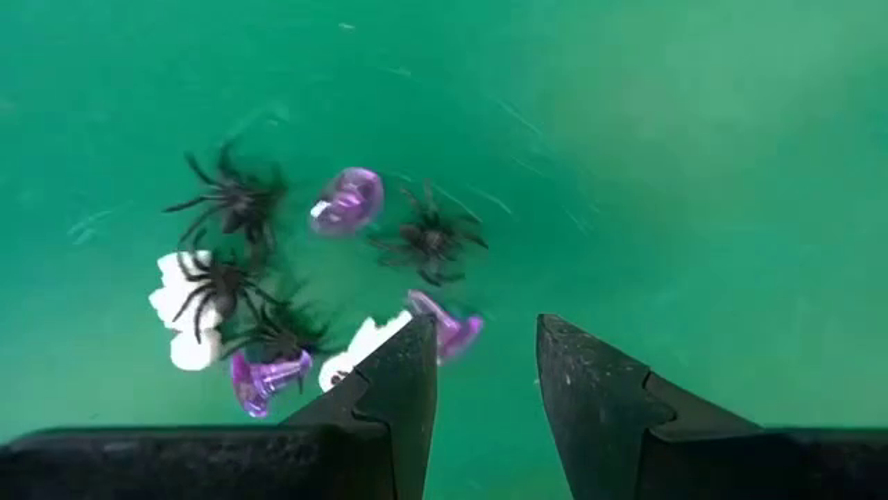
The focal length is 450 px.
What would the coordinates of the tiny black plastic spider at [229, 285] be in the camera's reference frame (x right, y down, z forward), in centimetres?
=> [-6.3, 0.9, 13.0]
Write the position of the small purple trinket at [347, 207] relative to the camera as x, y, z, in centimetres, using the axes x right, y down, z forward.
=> [-2.9, -1.4, 13.2]
